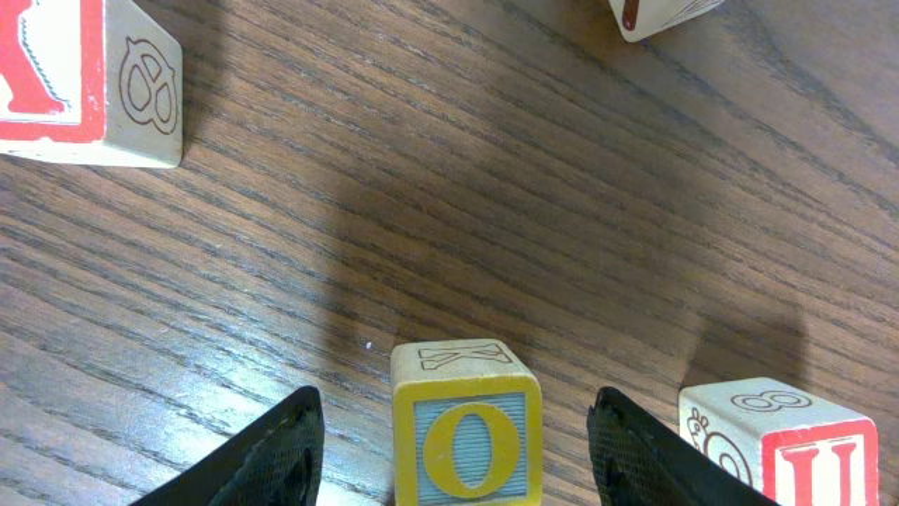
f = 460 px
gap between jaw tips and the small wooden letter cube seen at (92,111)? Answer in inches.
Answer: 3.4 inches.
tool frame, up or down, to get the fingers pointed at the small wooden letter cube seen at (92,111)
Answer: Up.
